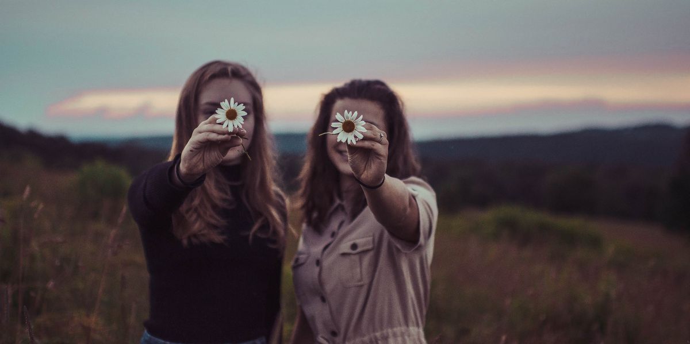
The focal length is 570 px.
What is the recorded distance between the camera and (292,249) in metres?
6.41

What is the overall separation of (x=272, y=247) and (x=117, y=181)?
6972 mm

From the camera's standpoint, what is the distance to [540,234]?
1384cm

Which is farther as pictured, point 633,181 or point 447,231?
point 633,181

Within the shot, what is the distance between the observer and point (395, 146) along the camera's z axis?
8.34ft

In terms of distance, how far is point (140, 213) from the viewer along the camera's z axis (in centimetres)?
208

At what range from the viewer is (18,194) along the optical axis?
6.44m

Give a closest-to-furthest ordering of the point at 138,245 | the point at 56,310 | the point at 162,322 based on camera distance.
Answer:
the point at 162,322, the point at 56,310, the point at 138,245

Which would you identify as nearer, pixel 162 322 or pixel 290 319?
pixel 162 322

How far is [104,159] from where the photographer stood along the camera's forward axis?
34.4ft

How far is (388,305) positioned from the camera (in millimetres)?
2252

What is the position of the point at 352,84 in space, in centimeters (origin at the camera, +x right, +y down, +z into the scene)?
(3, -39, 249)

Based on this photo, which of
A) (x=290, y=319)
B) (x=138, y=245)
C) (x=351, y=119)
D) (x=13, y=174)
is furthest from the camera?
(x=13, y=174)

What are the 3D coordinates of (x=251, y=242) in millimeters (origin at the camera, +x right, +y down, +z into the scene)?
(-394, 298, 2387)

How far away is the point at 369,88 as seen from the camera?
8.00 ft

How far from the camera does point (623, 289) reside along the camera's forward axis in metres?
5.56

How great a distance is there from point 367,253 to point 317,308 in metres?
0.36

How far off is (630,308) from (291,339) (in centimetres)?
419

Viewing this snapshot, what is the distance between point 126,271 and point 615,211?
46681 millimetres

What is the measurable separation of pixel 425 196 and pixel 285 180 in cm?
146

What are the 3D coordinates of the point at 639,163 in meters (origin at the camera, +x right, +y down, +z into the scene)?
(25.47, -0.70, 49.00)

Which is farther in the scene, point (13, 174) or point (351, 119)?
point (13, 174)

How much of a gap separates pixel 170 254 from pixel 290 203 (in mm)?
801
